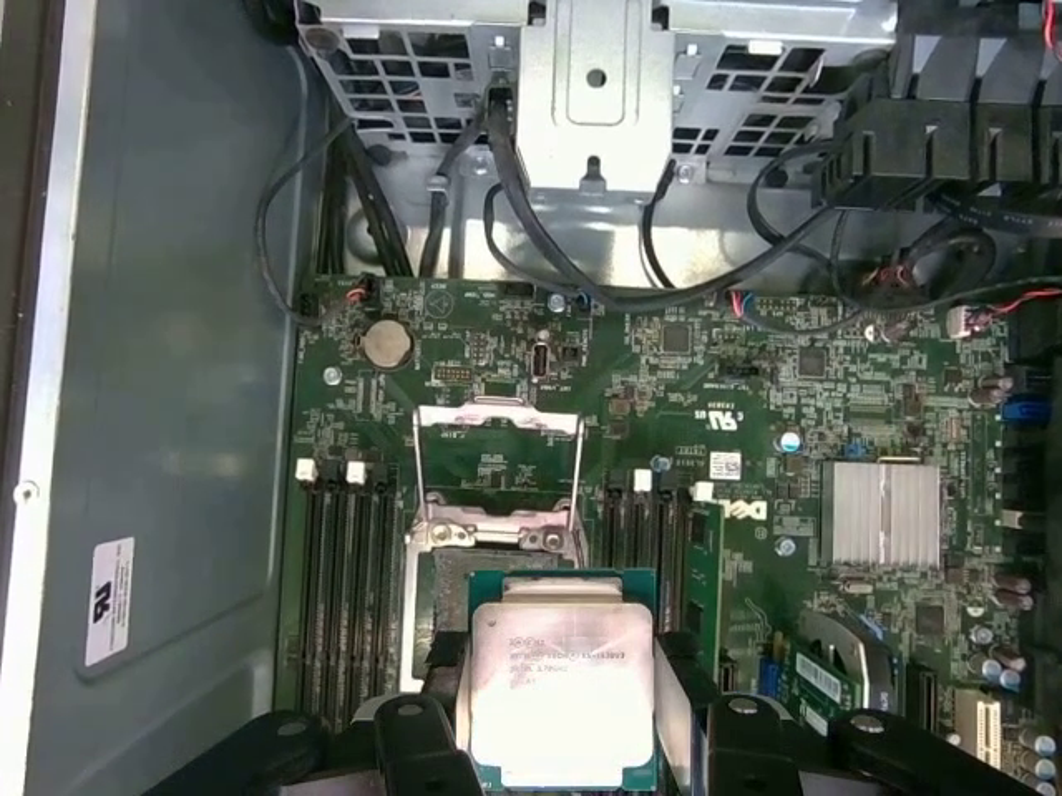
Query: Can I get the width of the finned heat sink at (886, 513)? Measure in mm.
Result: Probably around 47 mm.
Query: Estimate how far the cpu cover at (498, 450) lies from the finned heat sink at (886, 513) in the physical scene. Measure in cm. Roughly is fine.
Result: I'd say 16 cm.
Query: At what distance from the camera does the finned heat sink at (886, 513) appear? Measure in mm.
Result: Its depth is about 265 mm.
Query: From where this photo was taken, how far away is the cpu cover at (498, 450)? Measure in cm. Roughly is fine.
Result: 28 cm.
